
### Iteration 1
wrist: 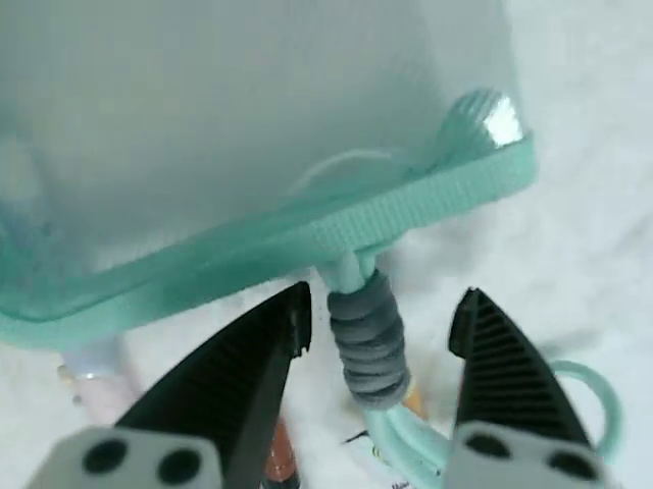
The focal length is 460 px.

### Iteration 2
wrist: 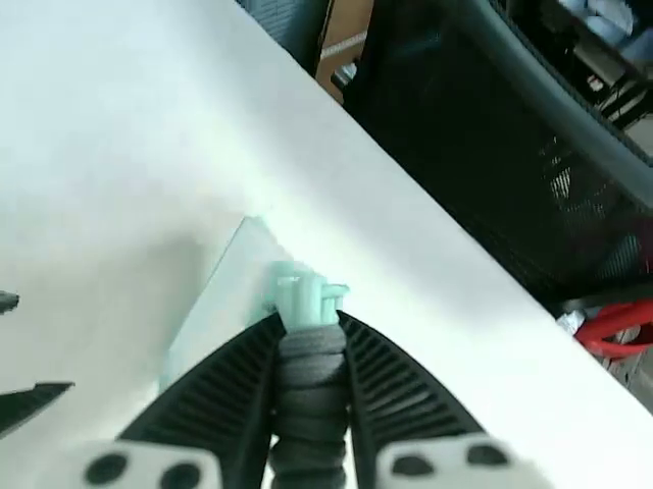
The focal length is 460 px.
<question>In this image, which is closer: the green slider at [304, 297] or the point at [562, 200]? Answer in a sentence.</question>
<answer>Depth-wise, of the green slider at [304, 297] and the point at [562, 200], the nearer is the green slider at [304, 297].</answer>
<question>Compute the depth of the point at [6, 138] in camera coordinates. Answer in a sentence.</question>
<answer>The distance from the camera to the point at [6, 138] is 0.370 meters.</answer>
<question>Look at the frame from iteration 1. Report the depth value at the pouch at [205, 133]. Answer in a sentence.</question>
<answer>The camera's distance to the pouch at [205, 133] comes out to 0.115 meters.</answer>
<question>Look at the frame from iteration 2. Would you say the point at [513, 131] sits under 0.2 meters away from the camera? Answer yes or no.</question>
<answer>No.</answer>
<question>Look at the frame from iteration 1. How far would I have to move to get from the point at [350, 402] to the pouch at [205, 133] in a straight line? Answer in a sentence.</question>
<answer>Between the point at [350, 402] and the pouch at [205, 133], the distance is 0.091 meters.</answer>
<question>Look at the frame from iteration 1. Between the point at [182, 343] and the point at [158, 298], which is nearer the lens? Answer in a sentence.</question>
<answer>Depth-wise, of the point at [158, 298] and the point at [182, 343], the nearer is the point at [158, 298].</answer>
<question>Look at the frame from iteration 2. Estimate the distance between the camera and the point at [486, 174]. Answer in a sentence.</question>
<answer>From the lens, the point at [486, 174] is about 0.520 meters away.</answer>
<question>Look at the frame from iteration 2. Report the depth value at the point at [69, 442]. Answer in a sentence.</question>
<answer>Relative to the camera, the point at [69, 442] sits at a depth of 0.299 meters.</answer>
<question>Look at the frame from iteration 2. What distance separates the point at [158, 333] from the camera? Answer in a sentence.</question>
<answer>The image puts the point at [158, 333] at a depth of 0.346 meters.</answer>
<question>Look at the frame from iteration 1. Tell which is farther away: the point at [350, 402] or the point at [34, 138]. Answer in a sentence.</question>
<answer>Looking at the point at [350, 402] and the point at [34, 138], the one further back is the point at [350, 402].</answer>
